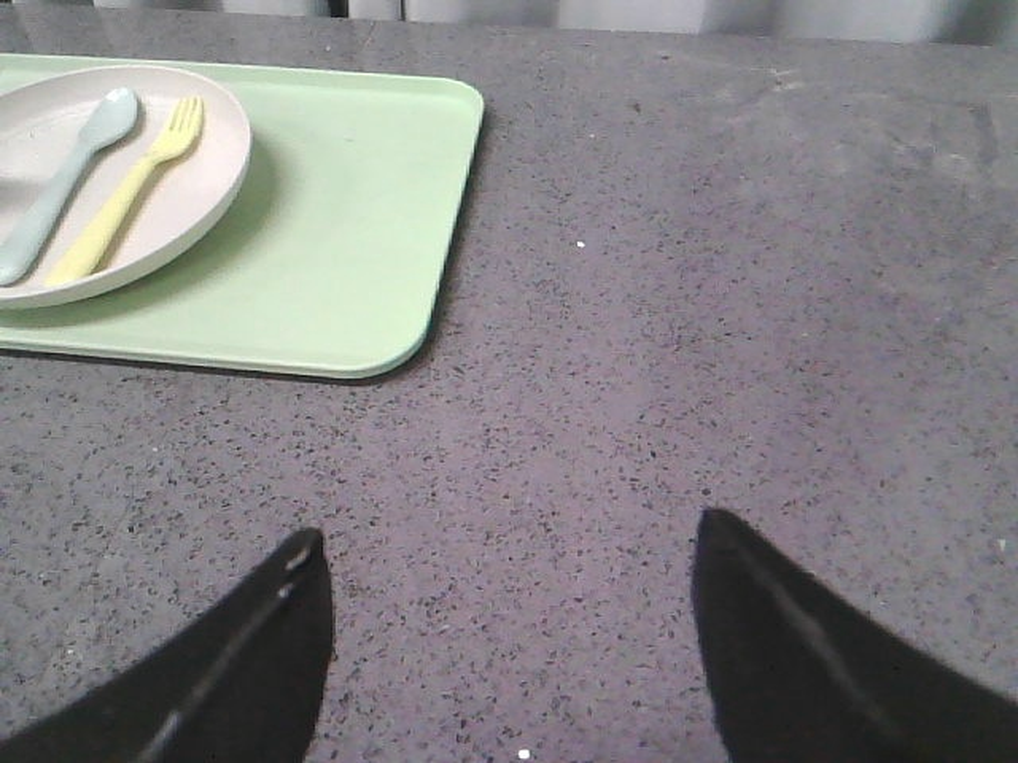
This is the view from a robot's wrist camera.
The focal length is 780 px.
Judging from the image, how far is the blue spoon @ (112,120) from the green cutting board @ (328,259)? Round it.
That's roughly 19 centimeters.
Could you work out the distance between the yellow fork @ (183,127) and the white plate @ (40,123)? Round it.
Roughly 9 centimeters in a straight line.
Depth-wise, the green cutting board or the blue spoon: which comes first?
The green cutting board.
